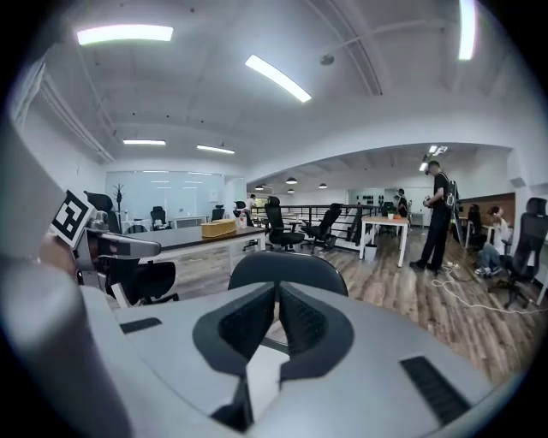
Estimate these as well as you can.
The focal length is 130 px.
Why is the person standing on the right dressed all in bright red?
The person standing on the right is actually wearing dark clothes, not bright red.

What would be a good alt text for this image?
Fisheye view from a gripper camera of a bright office with black chairs, white desks and a few people.

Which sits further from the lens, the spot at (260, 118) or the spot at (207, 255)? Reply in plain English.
That's the spot at (260, 118).

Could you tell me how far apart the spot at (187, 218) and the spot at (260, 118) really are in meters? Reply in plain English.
3.73 meters

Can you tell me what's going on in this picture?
A wide-angle view past a gripper's dark fingers shows an open office with wood-look flooring, black office chairs, desks, and a few people, one of them standing on the right.

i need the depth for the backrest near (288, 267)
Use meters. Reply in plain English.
Depth: 0.43 meters.

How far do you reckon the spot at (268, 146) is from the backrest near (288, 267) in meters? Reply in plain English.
I'd say 4.64 meters.

